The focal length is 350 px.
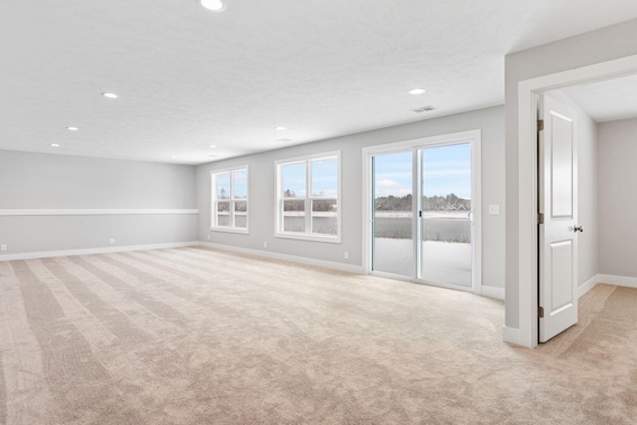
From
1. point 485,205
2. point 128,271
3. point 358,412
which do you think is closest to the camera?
point 358,412

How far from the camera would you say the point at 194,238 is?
35.7ft

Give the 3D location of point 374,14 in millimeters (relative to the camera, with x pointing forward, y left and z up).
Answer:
(2371, -381, 1342)

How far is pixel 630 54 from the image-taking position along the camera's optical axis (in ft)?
8.02

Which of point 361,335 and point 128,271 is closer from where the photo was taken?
point 361,335

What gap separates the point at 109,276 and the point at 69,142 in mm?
2940

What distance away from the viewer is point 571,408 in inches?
82.2

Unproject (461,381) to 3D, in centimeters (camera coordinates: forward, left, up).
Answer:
(240, -96, -114)

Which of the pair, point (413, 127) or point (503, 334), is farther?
point (413, 127)

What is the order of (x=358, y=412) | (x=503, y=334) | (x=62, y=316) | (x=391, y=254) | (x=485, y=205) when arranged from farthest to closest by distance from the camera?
(x=391, y=254) > (x=485, y=205) > (x=62, y=316) > (x=503, y=334) > (x=358, y=412)

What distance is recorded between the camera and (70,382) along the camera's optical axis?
7.93ft

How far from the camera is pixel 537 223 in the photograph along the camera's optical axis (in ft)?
9.86

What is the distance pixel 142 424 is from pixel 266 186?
653 cm

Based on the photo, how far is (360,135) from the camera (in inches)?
246

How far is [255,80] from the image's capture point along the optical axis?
364 cm

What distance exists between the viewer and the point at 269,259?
7.90 metres

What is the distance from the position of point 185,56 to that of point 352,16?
155cm

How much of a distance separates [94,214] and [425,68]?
8915 mm

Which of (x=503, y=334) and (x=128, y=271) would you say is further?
(x=128, y=271)

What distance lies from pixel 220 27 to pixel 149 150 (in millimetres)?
6177

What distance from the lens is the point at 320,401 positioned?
217 centimetres

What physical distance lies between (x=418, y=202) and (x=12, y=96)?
5.33 m

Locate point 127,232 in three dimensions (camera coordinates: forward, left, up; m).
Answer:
(9.58, 5.10, -0.52)
